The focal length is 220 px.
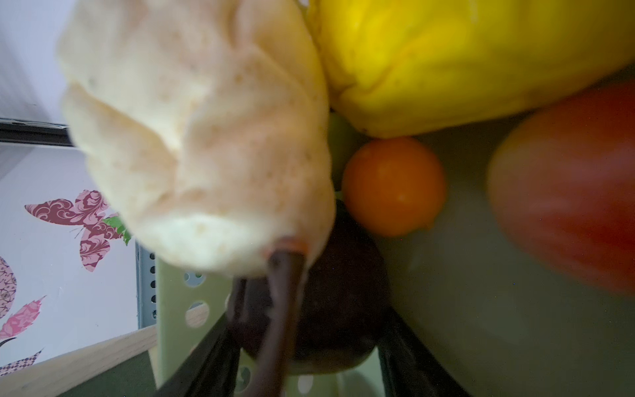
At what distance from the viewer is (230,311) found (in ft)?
0.245

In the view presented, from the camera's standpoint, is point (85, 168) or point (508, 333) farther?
point (85, 168)

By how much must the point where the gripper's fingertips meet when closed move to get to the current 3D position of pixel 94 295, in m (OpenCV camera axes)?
(-0.491, 0.181, 0.416)

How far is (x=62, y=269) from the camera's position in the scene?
0.483m

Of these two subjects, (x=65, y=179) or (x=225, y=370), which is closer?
(x=225, y=370)

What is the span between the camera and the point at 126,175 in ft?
0.136

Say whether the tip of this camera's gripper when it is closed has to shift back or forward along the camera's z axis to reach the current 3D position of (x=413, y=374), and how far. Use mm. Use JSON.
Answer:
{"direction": "back", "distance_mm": 32}

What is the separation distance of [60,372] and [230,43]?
0.179 m

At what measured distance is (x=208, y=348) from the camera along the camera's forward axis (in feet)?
0.230

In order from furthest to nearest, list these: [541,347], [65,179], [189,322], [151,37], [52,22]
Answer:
[65,179] → [52,22] → [189,322] → [541,347] → [151,37]

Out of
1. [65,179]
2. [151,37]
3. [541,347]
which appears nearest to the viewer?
[151,37]

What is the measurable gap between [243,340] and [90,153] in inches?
2.47

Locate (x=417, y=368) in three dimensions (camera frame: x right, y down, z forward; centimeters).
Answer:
(3.0, 4.6, 6.1)

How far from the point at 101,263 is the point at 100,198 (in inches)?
5.67

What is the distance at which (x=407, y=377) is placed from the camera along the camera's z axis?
66 millimetres

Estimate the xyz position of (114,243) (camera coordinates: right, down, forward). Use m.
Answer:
(-0.471, 0.125, 0.539)

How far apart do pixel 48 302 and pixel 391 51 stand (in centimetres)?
74.8

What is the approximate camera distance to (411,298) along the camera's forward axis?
3.56 inches

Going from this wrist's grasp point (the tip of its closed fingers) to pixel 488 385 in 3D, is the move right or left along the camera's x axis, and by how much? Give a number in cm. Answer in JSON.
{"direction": "right", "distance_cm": 5.9}

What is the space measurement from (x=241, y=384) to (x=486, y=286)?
104 millimetres

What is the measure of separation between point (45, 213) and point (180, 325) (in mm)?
641

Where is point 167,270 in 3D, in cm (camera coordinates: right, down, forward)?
(-5.8, 3.1, 9.1)

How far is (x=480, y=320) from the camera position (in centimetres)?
7.2

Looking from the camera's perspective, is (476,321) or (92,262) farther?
(92,262)

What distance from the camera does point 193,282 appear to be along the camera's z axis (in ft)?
0.312

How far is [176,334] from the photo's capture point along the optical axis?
88mm

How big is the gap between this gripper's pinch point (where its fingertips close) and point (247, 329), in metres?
0.032
